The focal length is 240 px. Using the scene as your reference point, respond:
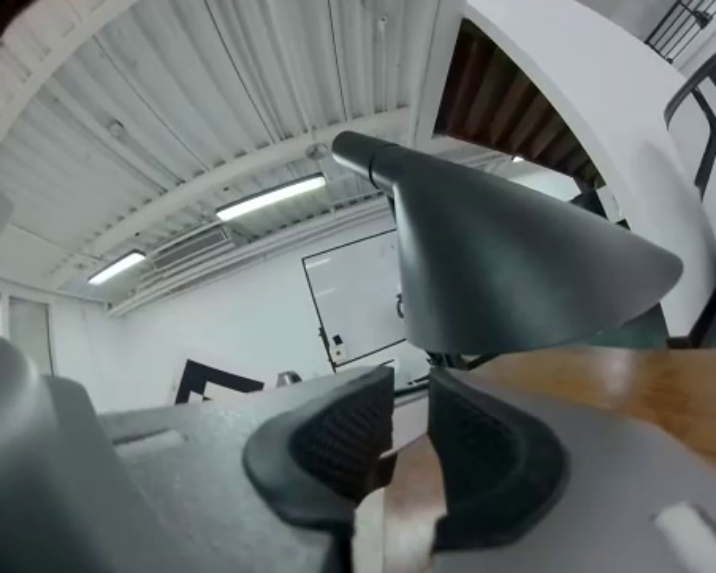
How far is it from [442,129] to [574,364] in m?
2.742

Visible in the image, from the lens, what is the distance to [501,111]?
177.0cm

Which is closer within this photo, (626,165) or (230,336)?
(626,165)

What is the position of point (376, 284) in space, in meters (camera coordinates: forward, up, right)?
(1.941, 0.017, 0.144)

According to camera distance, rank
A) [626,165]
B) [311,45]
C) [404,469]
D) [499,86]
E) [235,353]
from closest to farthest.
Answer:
[404,469]
[626,165]
[311,45]
[499,86]
[235,353]

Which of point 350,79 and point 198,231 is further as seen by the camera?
point 198,231

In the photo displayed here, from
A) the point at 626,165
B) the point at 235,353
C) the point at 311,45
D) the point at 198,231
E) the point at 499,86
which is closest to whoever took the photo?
the point at 626,165

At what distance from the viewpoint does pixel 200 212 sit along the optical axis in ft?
9.172

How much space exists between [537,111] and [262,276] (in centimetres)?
414.3

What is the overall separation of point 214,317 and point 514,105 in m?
4.819

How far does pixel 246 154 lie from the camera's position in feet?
7.098

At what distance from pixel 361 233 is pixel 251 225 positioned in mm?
1684

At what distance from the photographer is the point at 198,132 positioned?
1.717 m

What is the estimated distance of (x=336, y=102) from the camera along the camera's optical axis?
6.012 feet

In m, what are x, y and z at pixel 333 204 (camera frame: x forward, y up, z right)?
(3.577, 1.238, -0.404)

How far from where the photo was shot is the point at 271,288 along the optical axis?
3.657m

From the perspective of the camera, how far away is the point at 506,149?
2.148 m

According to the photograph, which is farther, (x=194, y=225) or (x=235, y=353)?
(x=235, y=353)

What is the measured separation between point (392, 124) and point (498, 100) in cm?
113.4

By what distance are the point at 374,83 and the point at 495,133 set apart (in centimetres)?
145.4

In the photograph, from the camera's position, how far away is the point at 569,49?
64.2 cm

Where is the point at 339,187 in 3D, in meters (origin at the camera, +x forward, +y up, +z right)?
(3.183, 1.363, -0.287)

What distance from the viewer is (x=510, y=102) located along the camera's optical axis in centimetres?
158.1
